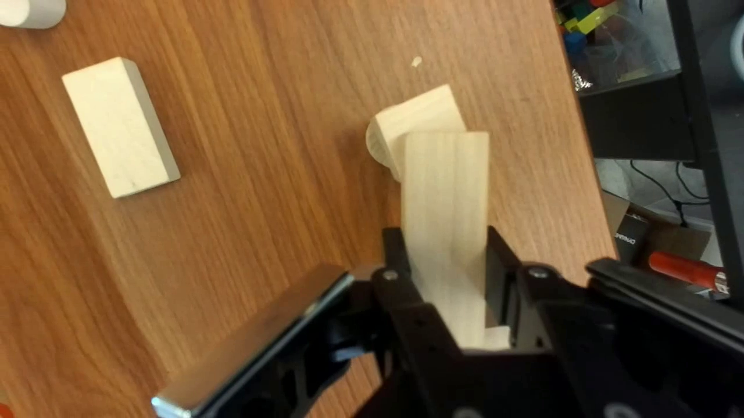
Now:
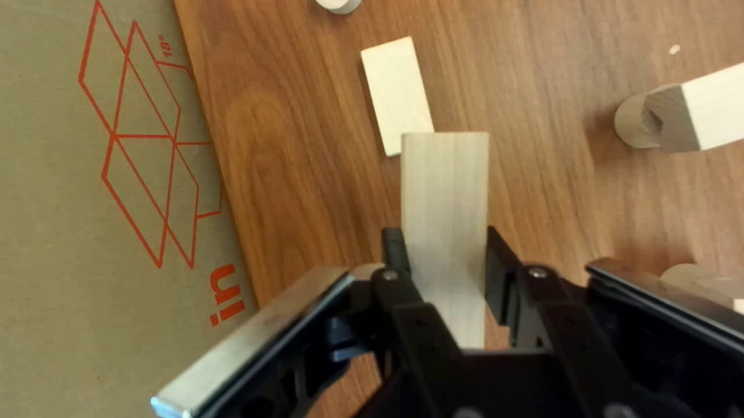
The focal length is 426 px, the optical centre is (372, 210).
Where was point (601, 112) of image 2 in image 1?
[353, 131]
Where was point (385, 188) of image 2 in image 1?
[130, 231]
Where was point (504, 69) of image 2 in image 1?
[244, 89]
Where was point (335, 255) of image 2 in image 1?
[83, 313]
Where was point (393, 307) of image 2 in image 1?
on the gripper
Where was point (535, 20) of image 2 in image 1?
[270, 33]
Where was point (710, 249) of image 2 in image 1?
hidden
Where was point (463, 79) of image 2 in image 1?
[200, 102]
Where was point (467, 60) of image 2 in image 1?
[201, 80]
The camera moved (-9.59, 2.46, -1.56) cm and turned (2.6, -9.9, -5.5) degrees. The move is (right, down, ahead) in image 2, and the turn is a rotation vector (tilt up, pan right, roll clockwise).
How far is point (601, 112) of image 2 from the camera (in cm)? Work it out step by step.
Match in image 1: (353, 131)
Lens distortion: small
Corrected for the turn = (353, 131) rotated by (-2.6, 9.9, 5.5) degrees = (433, 152)
Shift in x = 433 − 601 = -168 px
Pixels from centre = 433 − 372 = 61 px
Depth = (focal length × move right − pixels from centre × move ahead) / shift = (426 × (-9.59) − 61 × (-1.56)) / (-168) = (-4085.34 − (-95.16)) / (-168) = -3990.18 / (-168) = 23.8 cm
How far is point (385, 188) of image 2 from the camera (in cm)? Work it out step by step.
Match in image 1: (130, 231)
Lens distortion: small
Corrected for the turn = (130, 231) rotated by (-2.6, 9.9, 5.5) degrees = (217, 230)
Shift in x = 217 − 385 = -168 px
Pixels from centre = 217 − 372 = -155 px
Depth = (focal length × move right − pixels from centre × move ahead) / shift = (426 × (-9.59) − (-155) × (-1.56)) / (-168) = (-4085.34 − 241.8) / (-168) = -4327.14 / (-168) = 25.8 cm
